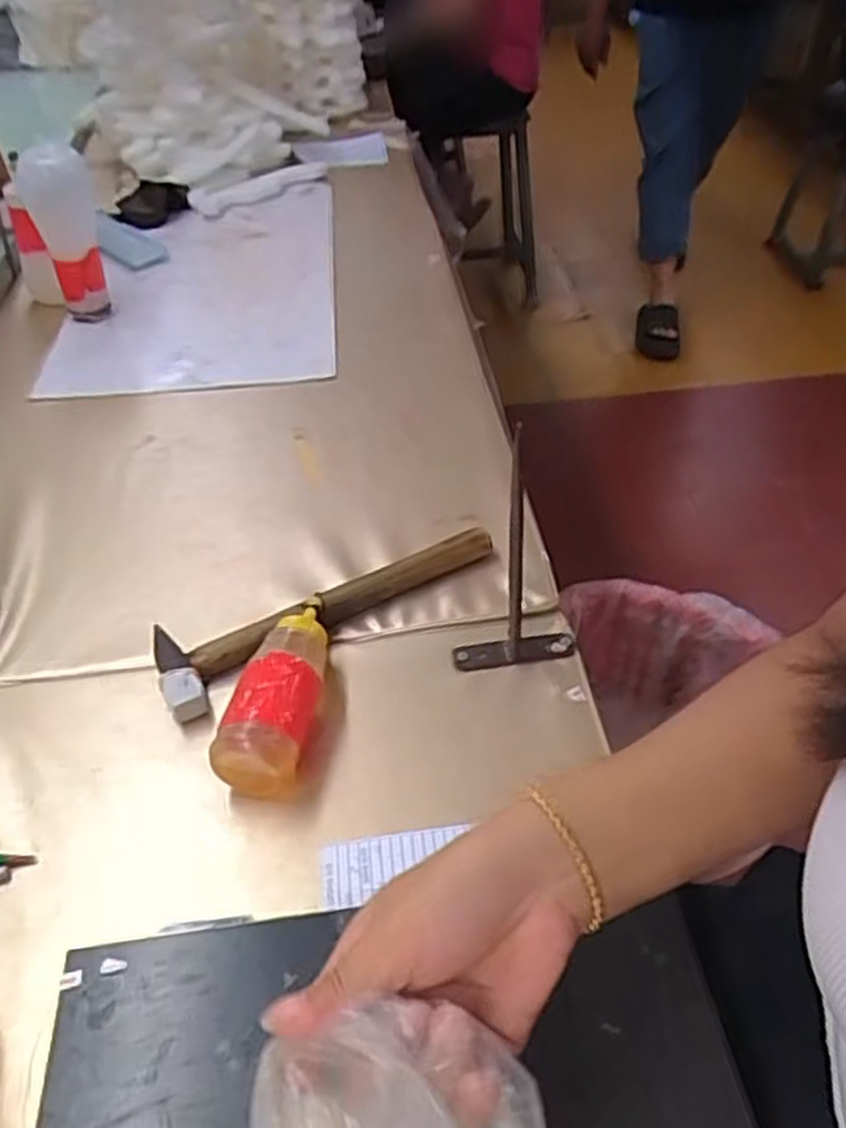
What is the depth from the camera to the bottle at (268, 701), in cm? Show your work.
Edges: (313, 604), (240, 796)
True span parallel to the image plane ≈ 13.1 cm
Span in pixels = √((313 − 240)² + (796 − 604)²) = 205 px
Focal length ≈ 850 px
Depth = focal length × true span ÷ span in pixels = 850 × 13.1 ÷ 205 = 54.3 cm
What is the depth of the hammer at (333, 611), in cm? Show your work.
Edges: (153, 657), (491, 553)
True span parallel to the image plane ≈ 25.3 cm
Span in pixels = √((491 − 153)² + (657 − 553)²) = 354 px
Depth = focal length × true span ÷ span in pixels = 850 × 25.3 ÷ 354 = 60.7 cm
